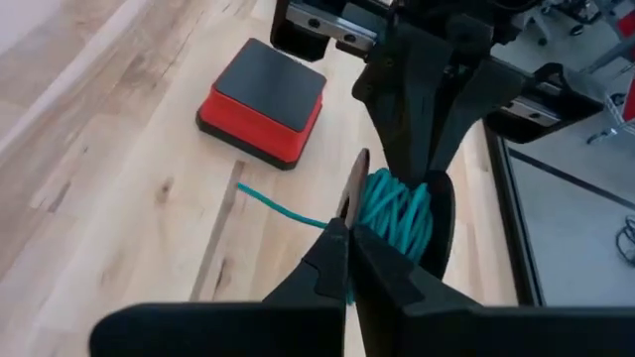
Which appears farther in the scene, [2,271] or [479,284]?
[479,284]

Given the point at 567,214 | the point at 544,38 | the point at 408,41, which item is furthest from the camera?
the point at 544,38

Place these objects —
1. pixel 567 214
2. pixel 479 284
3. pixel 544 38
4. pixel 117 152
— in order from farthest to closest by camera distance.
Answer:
1. pixel 544 38
2. pixel 567 214
3. pixel 479 284
4. pixel 117 152

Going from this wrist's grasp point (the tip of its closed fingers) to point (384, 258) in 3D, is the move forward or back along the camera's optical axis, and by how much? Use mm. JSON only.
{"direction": "back", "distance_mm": 32}

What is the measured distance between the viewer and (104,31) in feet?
1.118

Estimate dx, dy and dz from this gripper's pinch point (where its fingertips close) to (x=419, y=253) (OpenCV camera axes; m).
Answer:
(0.028, 0.010, 0.016)

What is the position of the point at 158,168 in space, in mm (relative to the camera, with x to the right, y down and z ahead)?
(-147, -11, 292)

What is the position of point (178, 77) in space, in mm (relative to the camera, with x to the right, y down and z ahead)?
(-154, -112, 348)

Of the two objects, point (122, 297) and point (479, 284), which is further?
point (479, 284)

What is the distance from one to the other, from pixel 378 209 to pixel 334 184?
0.238 m

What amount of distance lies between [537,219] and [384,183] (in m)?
1.994

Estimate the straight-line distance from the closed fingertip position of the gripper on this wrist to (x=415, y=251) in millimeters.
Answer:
31

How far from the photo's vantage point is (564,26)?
333.6cm

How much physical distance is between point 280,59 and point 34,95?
0.226 meters

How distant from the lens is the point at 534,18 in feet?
9.919

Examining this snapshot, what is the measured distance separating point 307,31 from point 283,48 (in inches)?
0.66

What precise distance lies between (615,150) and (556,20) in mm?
1648

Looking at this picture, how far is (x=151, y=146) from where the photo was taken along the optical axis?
299 millimetres

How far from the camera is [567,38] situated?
3201 mm

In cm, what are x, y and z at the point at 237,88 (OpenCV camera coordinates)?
(-7.7, -8.6, 30.2)

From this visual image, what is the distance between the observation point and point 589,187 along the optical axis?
210.7 cm

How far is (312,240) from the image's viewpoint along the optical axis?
0.316 m

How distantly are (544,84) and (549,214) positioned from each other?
201.3 cm

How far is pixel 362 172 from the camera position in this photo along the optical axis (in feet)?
0.421

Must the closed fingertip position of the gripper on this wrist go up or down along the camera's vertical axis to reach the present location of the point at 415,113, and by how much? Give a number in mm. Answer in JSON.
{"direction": "up", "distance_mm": 50}

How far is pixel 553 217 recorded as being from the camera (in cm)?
179.2

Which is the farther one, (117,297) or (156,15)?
(156,15)
